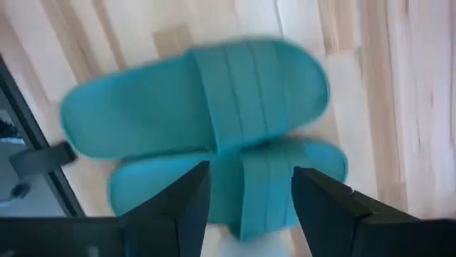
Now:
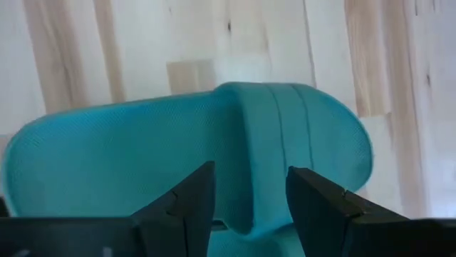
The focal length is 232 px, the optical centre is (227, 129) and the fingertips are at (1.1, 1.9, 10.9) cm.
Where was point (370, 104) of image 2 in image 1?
[339, 41]
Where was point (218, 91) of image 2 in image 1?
[186, 56]
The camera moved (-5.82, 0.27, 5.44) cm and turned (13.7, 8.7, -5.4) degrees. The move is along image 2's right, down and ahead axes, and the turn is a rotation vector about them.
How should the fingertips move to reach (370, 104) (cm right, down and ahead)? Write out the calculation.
Same point in image 1: (339, 41)
Lens distortion: small
Corrected for the turn = (339, 41) rotated by (-13.7, -8.7, 5.4) degrees = (298, 111)
Disparity in x = 298 - 370 = -72 px
Pixels from centre = 298 - 227 = 71 px
Depth = (focal length * move right - pixels from centre * move ahead) / disparity = (232 * (-5.82) - 71 * 5.44) / (-72) = (-1350.24 - 386.24) / (-72) = -1736.48 / (-72) = 24.1 cm
Right of the camera ≈ 15.0 cm
Down from the camera ≈ -2.6 cm
From the fingertips = (right, down, depth) - fingertips = (15.0, -2.6, 24.1) - (1.1, 1.9, 10.9) = (13.9, -4.5, 13.2) cm
Between the fingers? no
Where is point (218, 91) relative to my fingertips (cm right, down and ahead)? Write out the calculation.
Same point in image 1: (186, 56)
Lens distortion: small
Corrected for the turn = (186, 56) rotated by (-13.7, -8.7, 5.4) degrees = (156, 107)
Disparity in x = 156 - 218 = -62 px
Pixels from centre = 156 - 227 = -71 px
Depth = (focal length * move right - pixels from centre * move ahead) / disparity = (232 * (-5.82) - (-71) * 5.44) / (-62) = (-1350.24 - (-386.24)) / (-62) = -964 / (-62) = 15.5 cm
Right of the camera = (x - centre x) * depth / focal length = (218 - 227) * 15.5 / 232 = -0.6 cm
Down from the camera = (y - centre y) * depth / focal length = (91 - 129) * 15.5 / 232 = -2.5 cm
From the fingertips = (right, down, depth) - fingertips = (-0.6, -2.5, 15.5) - (1.1, 1.9, 10.9) = (-1.7, -4.4, 4.6) cm
Between the fingers? no
